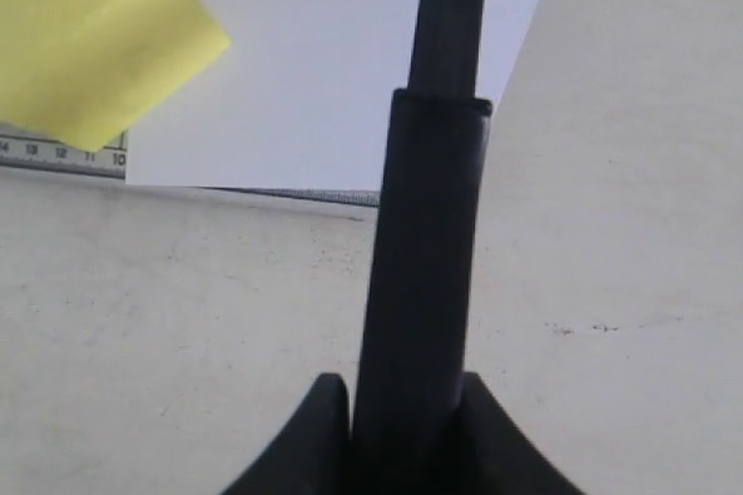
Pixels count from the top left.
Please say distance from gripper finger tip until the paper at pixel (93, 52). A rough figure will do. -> 13 cm
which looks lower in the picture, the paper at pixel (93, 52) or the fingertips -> the fingertips
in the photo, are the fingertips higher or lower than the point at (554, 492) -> higher
